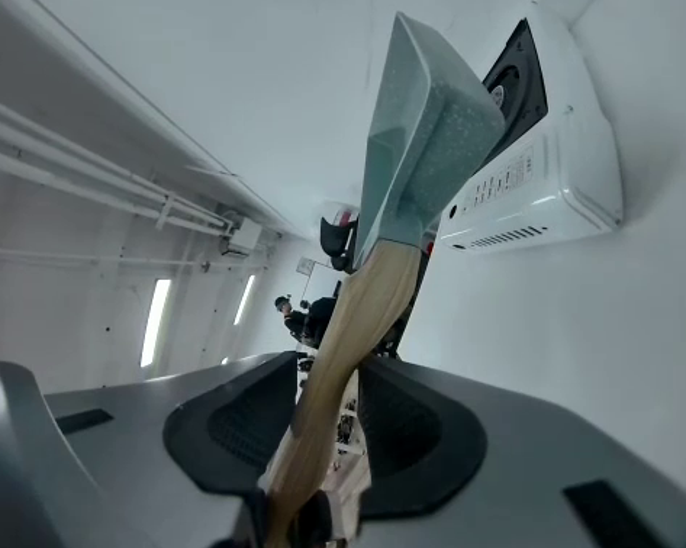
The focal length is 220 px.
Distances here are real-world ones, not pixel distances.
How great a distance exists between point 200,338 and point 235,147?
4884mm

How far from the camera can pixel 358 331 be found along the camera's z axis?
96 mm

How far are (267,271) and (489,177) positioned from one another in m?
5.560

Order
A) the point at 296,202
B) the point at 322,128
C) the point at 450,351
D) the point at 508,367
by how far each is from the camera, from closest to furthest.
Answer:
the point at 508,367 → the point at 450,351 → the point at 322,128 → the point at 296,202

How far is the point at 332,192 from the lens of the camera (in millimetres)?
1342

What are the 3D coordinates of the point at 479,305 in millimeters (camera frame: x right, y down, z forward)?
(214, 53, 318)

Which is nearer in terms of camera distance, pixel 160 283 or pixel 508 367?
pixel 508 367

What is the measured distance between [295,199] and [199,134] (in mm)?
984

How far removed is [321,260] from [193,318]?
3.171 meters

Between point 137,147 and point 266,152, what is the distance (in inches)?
77.81

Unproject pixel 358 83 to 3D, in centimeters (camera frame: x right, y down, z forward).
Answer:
(4.5, -45.3, 41.0)

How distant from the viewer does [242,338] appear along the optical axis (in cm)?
541.0

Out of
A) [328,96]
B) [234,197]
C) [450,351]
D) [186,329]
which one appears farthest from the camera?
[186,329]

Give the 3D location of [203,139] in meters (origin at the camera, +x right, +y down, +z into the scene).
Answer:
(-0.839, -0.794, 1.022)

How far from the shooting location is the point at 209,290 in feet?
13.971

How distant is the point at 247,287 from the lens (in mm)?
4947

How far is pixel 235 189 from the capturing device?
2.213 m

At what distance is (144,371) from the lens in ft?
9.396

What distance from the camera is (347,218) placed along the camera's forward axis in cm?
160.1

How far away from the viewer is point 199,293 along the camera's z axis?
3943 mm

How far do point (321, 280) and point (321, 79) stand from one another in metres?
4.842

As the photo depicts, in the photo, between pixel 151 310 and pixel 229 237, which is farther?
pixel 229 237

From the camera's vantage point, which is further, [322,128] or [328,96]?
[322,128]
